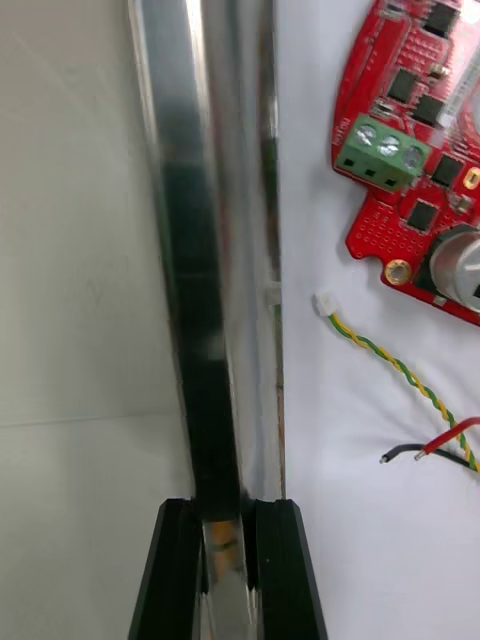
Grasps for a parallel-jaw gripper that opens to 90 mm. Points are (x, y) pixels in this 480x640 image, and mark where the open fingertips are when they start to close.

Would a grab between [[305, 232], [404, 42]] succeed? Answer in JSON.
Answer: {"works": true}

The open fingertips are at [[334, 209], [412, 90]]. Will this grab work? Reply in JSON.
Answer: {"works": true}

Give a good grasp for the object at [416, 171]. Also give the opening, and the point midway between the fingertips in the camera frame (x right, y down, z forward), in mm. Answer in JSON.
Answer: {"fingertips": [[323, 229], [436, 72]], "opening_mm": 36, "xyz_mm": [30, -34, 81]}

